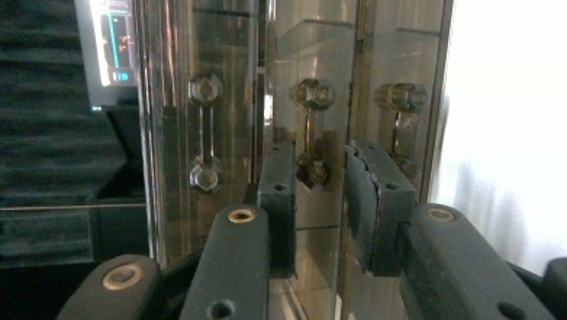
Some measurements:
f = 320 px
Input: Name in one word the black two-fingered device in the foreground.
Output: Gripper
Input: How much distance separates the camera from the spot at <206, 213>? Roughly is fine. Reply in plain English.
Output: Somewhere near 0.09 m.
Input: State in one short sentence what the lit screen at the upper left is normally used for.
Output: It is normally used to display information or images.
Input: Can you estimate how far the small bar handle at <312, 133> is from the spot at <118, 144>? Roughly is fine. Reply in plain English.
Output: Roughly 1.62 m in a straight line.
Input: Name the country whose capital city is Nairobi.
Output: Kenya
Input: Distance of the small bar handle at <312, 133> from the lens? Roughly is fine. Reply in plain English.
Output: Estimated at 0.10 m.
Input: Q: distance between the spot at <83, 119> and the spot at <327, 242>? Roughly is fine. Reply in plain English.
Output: It's about 1.74 m.
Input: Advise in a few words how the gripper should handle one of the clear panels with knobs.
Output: Grip the handle and pull gently.
